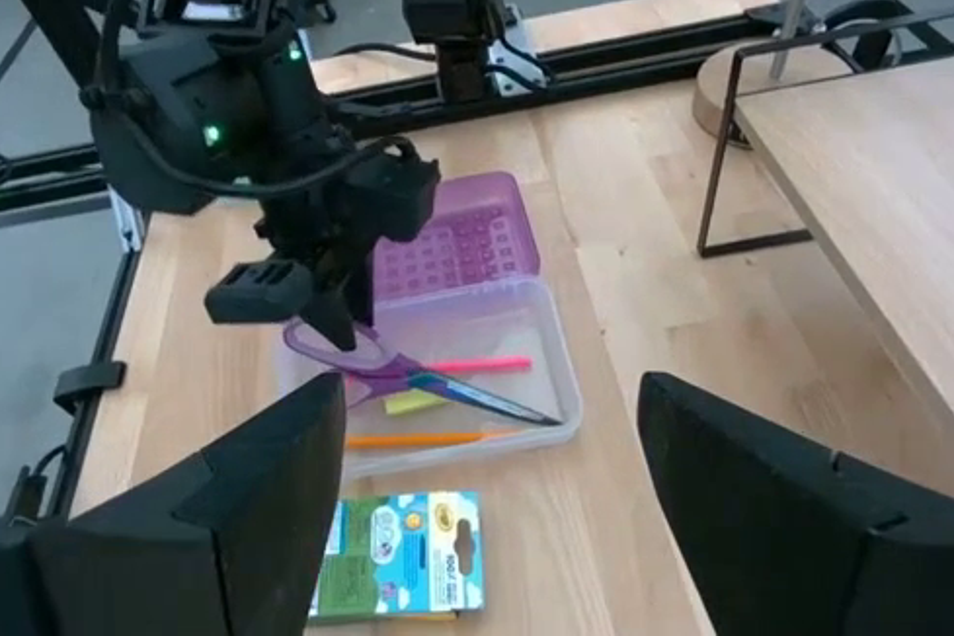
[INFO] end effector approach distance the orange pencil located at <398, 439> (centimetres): 29.3
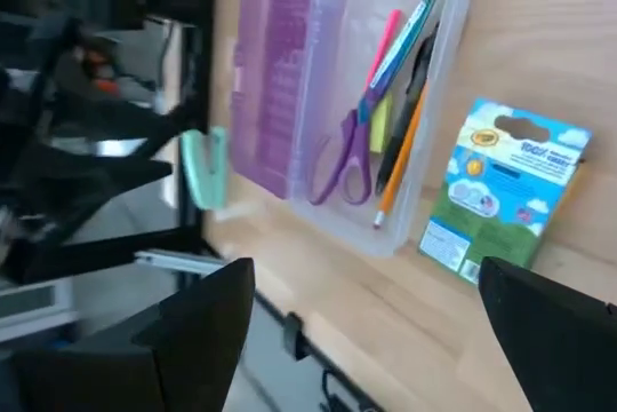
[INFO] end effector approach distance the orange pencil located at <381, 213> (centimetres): 20.7
